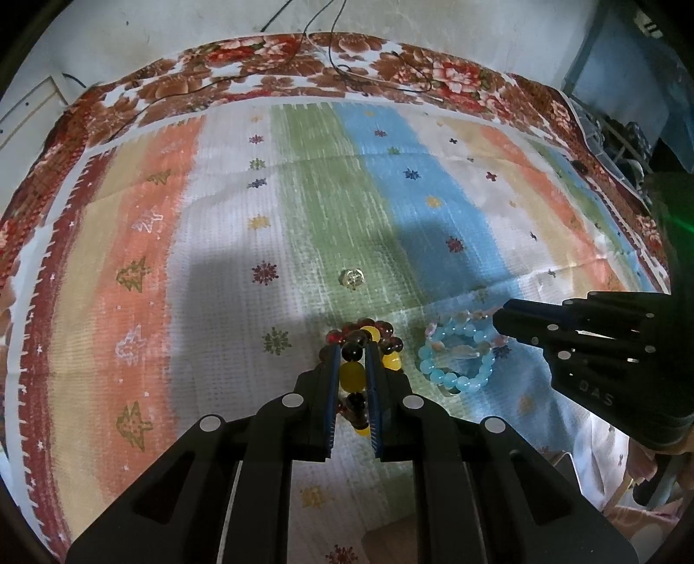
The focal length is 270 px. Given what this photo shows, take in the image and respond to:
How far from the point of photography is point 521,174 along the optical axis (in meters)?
0.39

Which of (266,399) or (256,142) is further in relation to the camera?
(256,142)

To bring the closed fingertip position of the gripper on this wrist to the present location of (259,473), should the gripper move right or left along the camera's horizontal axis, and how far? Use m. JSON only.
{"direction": "left", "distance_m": 0.022}

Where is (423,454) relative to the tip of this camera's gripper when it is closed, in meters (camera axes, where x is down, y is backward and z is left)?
(0.008, 0.074, -0.019)

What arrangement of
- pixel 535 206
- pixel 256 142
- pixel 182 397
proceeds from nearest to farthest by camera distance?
1. pixel 182 397
2. pixel 256 142
3. pixel 535 206

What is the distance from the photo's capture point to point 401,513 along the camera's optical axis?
136mm

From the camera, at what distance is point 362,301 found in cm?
21.7

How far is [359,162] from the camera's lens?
0.31 m

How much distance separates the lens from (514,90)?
624 mm

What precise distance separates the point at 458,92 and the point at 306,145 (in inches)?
23.25

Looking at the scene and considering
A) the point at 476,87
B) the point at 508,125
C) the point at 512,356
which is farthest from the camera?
the point at 476,87

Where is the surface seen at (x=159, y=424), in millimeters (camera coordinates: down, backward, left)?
(100, -137, 139)

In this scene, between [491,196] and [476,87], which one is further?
[476,87]

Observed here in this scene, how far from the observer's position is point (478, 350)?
0.21 m

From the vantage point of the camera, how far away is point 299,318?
0.663ft

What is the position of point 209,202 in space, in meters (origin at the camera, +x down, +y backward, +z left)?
(-0.089, -0.245, 0.151)

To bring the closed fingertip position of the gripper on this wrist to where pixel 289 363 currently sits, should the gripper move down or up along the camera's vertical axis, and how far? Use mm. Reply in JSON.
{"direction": "down", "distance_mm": 21}

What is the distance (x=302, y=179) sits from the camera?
0.28m

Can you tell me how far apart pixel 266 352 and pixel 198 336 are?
56 millimetres

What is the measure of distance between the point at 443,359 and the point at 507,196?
280 millimetres

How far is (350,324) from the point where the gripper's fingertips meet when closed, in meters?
0.07

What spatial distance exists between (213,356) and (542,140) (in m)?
0.96

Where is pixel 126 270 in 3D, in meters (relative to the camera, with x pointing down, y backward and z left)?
(-0.015, -0.190, 0.218)

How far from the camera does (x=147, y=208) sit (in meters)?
0.23

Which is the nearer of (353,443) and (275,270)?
(353,443)

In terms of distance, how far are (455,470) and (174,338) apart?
0.20 metres

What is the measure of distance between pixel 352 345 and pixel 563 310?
0.429ft
